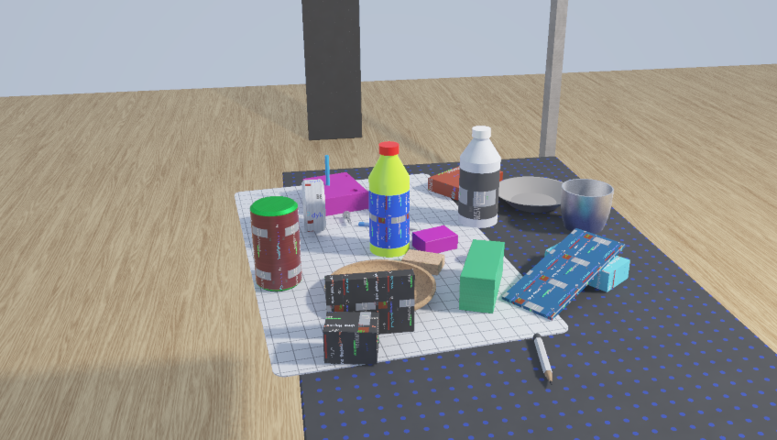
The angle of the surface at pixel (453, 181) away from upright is 88°.
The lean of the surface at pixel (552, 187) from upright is 53°.
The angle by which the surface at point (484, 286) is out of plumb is 0°.
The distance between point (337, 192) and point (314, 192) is 12 centimetres.
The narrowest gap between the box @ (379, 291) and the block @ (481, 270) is 7 centimetres.
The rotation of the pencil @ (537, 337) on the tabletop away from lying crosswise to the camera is 89°.
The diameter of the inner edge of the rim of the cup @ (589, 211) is 8 centimetres.
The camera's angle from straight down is 66°.
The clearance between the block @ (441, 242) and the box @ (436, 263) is 2 centimetres.
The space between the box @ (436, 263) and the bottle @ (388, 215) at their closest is 2 centimetres.
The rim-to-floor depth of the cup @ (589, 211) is 6 centimetres.
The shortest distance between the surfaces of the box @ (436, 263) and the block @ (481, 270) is 4 centimetres.
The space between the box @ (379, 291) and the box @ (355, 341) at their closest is 1 centimetre.
